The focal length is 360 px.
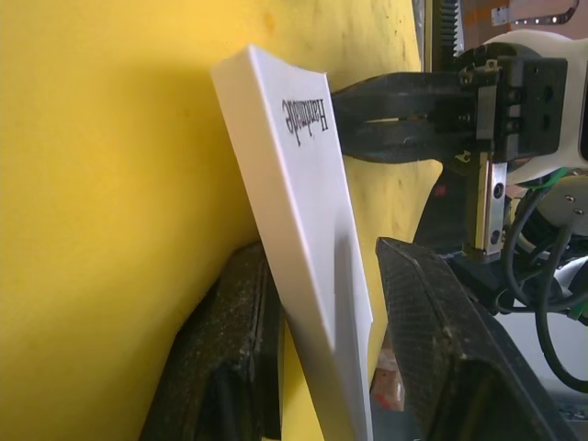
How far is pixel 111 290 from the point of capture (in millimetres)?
58

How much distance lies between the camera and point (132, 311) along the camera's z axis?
6.0 centimetres

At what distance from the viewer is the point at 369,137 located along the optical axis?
12.6 cm

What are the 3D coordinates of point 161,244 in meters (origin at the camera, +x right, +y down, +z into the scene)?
(-0.024, 0.005, 0.065)

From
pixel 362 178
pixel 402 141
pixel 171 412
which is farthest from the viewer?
pixel 362 178

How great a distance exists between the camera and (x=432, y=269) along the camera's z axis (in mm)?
73

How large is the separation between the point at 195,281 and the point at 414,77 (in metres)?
0.105

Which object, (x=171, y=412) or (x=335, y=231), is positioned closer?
(x=171, y=412)

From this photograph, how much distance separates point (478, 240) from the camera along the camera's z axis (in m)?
0.150

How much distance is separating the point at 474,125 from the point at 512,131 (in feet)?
0.045

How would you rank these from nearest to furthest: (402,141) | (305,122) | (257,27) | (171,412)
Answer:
(171,412), (305,122), (257,27), (402,141)

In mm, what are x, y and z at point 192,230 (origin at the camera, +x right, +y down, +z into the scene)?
(-20, 2, 71)

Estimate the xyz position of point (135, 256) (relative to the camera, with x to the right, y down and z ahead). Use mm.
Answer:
(-27, 6, 61)

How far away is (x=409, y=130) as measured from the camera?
0.426 ft

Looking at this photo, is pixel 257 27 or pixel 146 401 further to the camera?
pixel 257 27

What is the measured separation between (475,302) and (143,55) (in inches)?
2.96

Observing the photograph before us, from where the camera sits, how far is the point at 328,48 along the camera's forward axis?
0.142m

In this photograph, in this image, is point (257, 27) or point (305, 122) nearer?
point (305, 122)

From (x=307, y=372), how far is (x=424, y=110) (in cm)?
10.1

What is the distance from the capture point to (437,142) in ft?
0.452

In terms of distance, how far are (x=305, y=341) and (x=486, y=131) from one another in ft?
0.369

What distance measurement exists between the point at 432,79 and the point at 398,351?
99 mm

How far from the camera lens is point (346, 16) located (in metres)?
0.162
